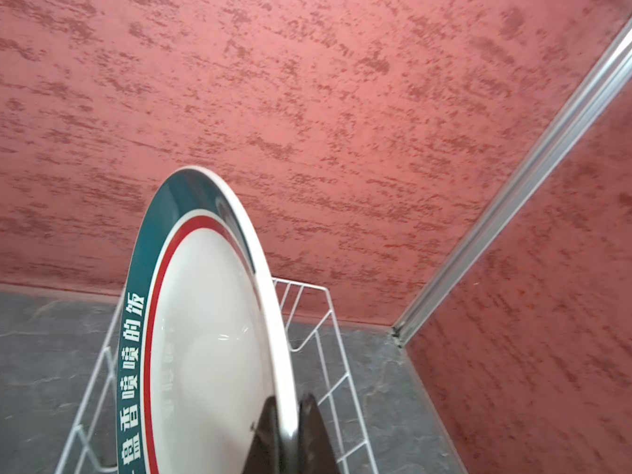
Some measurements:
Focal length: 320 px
Between the spot at pixel [517, 34] and the teal-rimmed plate at [209, 377], the greater distance from the camera belongs to the spot at pixel [517, 34].
When the spot at pixel [141, 300] and the spot at pixel [67, 383] are compared by distance to the camera, the closer is the spot at pixel [141, 300].
Relative to the camera, the spot at pixel [367, 284] sits at a depth of 69.6 cm.
